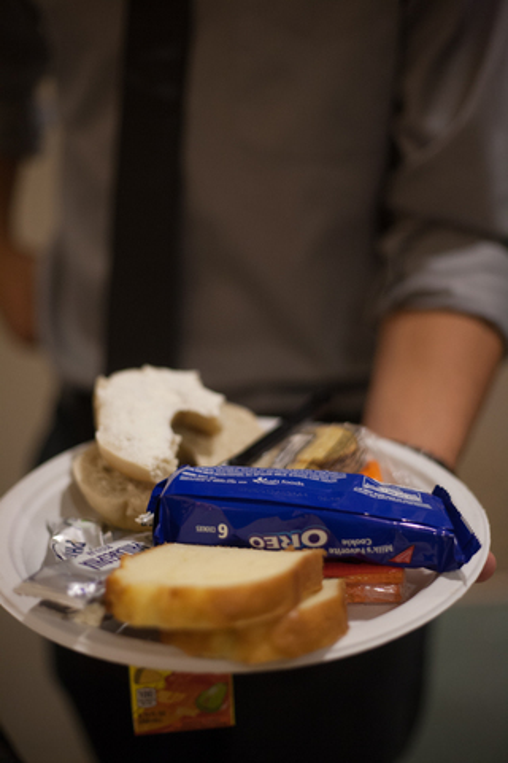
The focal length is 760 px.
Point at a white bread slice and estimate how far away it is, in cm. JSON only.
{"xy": [210, 585], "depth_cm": 33.0}
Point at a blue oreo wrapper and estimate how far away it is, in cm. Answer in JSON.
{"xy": [313, 517], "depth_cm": 37.4}
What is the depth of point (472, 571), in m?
0.36
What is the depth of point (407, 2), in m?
0.56
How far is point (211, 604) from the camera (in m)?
0.33
